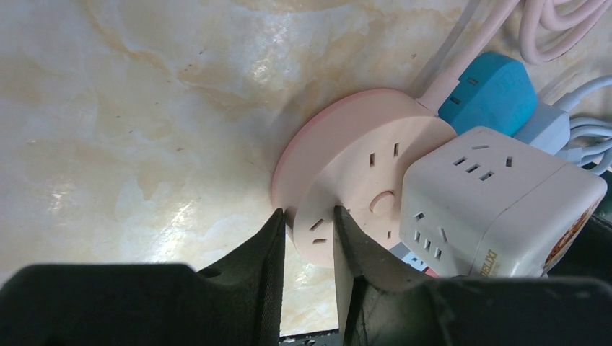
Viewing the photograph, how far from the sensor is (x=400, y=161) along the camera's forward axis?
14.5cm

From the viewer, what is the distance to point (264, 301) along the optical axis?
6.8 centimetres

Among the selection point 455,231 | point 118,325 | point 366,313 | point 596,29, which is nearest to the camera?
point 118,325

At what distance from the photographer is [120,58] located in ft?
0.324

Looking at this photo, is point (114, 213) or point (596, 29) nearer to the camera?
point (114, 213)

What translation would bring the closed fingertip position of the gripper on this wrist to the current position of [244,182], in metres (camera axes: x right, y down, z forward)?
(-0.032, -0.015, 0.002)

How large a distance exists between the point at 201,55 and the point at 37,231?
0.315 ft

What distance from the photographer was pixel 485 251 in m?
0.113

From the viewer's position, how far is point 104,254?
0.467ft

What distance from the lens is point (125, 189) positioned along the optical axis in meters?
0.127

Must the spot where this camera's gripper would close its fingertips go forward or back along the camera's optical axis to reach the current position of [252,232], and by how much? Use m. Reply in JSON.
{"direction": "forward", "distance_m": 0.028}

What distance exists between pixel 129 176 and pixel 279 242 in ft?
0.224

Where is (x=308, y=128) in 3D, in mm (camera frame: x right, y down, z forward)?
(-1, -20, 142)

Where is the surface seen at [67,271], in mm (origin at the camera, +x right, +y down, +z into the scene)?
(-26, 11, 33)

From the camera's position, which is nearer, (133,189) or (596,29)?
(133,189)

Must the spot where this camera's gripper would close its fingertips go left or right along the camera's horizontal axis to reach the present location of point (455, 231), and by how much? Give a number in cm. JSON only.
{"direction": "right", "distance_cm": 5.7}

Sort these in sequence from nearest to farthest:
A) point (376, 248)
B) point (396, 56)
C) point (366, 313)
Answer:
point (366, 313) < point (376, 248) < point (396, 56)

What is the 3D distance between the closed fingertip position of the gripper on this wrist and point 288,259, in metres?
0.073

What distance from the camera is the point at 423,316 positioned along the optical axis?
0.142 feet

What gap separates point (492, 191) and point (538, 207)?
16 mm

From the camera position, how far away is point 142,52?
0.100 meters

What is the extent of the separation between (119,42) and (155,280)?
0.093 metres

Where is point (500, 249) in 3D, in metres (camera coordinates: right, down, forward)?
(0.066, 0.027, 0.108)

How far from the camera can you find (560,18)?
0.168 metres

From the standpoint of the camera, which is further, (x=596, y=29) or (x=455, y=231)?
(x=596, y=29)

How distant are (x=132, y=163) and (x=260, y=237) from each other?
6.2cm

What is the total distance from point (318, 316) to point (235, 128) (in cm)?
22.0
